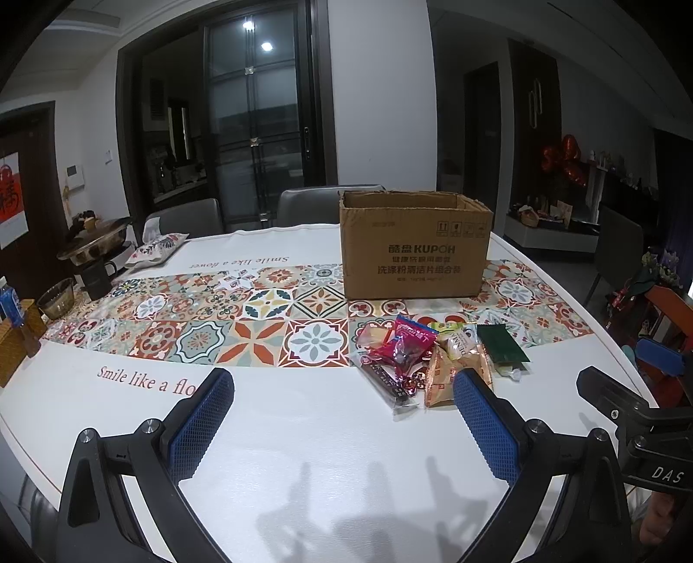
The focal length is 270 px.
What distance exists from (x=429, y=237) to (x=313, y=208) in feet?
1.831

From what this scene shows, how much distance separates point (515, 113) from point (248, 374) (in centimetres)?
286.6

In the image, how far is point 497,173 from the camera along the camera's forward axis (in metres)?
2.328

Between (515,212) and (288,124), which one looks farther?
(515,212)

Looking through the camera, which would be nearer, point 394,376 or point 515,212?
point 394,376

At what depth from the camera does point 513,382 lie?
10.36 inches

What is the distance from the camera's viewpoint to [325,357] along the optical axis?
0.328m

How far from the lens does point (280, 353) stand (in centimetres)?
33.7

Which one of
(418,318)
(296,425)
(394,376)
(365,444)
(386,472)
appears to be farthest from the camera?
(418,318)

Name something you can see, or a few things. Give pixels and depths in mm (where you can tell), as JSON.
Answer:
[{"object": "patterned tile runner", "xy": [243, 312], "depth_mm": 422}, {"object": "metal pot", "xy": [95, 243]}, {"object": "glass bowl", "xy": [56, 299]}]

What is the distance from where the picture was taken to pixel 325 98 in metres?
1.182

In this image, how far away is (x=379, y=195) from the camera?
472mm

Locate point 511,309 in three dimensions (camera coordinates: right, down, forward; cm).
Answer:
(28.5, 2.4, 38.7)

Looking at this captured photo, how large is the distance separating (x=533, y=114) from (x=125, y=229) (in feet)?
10.101

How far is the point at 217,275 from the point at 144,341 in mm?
235

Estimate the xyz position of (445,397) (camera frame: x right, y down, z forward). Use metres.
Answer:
(0.104, 0.105, 0.243)

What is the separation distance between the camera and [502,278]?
1.556ft

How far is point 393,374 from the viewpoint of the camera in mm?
284
